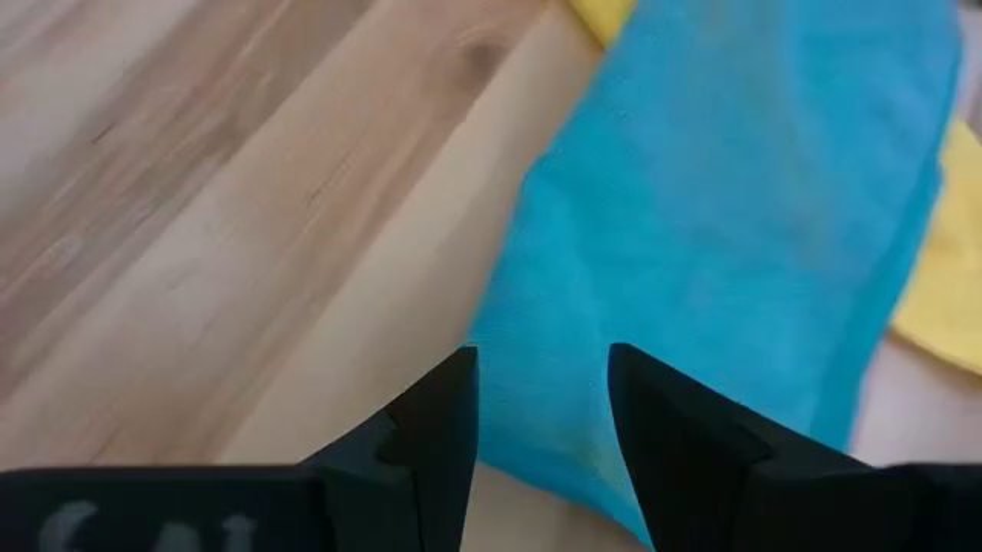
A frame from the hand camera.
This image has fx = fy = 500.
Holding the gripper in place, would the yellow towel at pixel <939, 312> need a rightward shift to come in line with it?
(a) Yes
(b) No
b
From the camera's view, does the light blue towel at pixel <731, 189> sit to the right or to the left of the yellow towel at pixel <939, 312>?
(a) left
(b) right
a
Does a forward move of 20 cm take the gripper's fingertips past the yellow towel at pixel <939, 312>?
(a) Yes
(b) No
a
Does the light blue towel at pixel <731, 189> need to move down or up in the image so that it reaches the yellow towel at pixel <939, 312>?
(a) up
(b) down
b
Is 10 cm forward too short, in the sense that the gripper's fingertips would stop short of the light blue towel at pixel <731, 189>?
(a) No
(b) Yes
a
